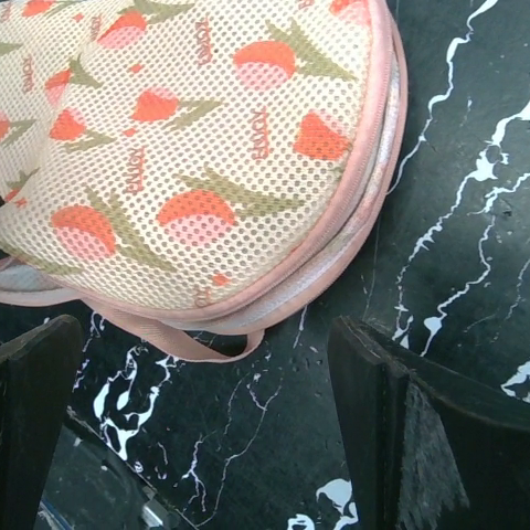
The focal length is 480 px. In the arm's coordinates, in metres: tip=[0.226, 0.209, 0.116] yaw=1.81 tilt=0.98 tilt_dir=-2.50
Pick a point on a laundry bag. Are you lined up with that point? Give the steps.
Laundry bag: pixel (175, 127)
Going straight down, the gripper lands at: (272, 310)
Gap right in the image: about -0.036 m
Gap up in the image: about 0.075 m
Image right, in the arm's axes = (cos(yaw), sin(yaw)) = (cos(1.81), sin(1.81)) = (-0.237, 0.972)
Image up, in the arm's axes = (-sin(yaw), cos(yaw)) = (-0.972, -0.237)
Move = gap right * image right + gap up * image up = -0.036 * (-0.237, 0.972) + 0.075 * (-0.972, -0.237) = (-0.064, -0.053) m
Goal = tip + move = (0.226, 0.209) + (-0.064, -0.053) = (0.162, 0.156) m
Length of the move = sqrt((-0.064)^2 + (-0.053)^2) = 0.083 m
Lined up (within 0.02 m)? 0.083 >= 0.02, so no
